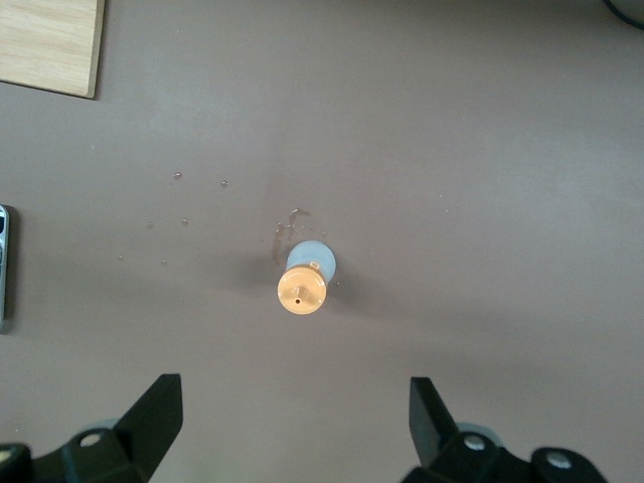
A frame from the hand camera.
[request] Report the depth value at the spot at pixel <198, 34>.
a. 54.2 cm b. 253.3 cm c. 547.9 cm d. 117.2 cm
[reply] a. 54.2 cm
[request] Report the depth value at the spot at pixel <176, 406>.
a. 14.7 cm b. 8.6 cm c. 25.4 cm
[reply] a. 14.7 cm
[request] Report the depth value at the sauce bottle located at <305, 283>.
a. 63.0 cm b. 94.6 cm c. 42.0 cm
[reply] c. 42.0 cm
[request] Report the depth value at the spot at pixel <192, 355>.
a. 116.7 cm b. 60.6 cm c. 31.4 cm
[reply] b. 60.6 cm
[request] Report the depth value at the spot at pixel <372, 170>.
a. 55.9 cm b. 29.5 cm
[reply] a. 55.9 cm
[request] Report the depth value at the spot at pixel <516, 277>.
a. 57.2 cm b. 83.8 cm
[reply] a. 57.2 cm
